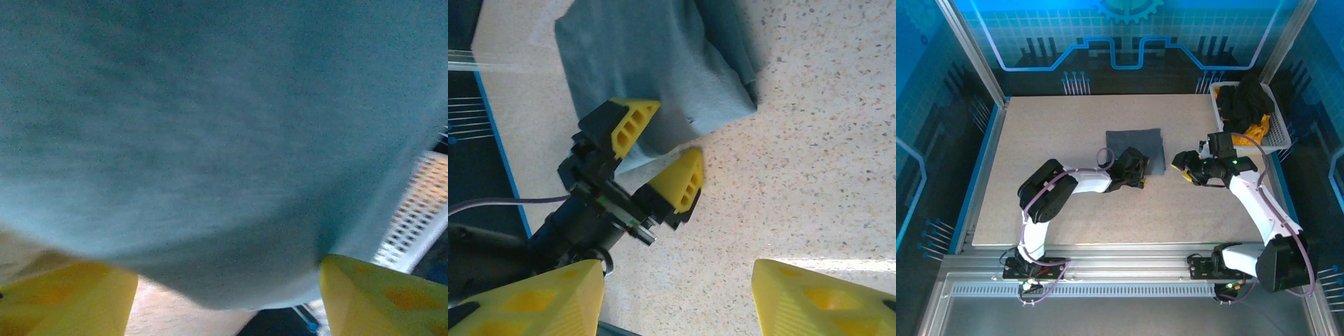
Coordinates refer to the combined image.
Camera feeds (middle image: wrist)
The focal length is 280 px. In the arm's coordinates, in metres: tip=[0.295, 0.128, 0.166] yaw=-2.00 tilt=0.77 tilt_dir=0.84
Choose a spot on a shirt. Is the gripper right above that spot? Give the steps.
Shirt: pixel (658, 64)
Where the gripper would land: (817, 177)
Gap right in the picture ≈ -0.118 m
Gap up in the picture ≈ 0.086 m
Picture right, in the arm's axes = (cos(yaw), sin(yaw)) = (cos(-2.00), sin(-2.00)) = (-0.416, -0.909)
Picture up, in the arm's axes = (-sin(yaw), cos(yaw)) = (0.909, -0.416)
Move = gap right · picture right + gap up · picture up = -0.118 · (-0.416, -0.909) + 0.086 · (0.909, -0.416) = (0.127, 0.071) m
Goal = tip + move = (0.295, 0.128) + (0.127, 0.071) = (0.422, 0.199) m
Distance to move = √(0.127² + 0.071²) = 0.145 m
Lined up (within 0.02 m)? 0.145 ≥ 0.02, so no
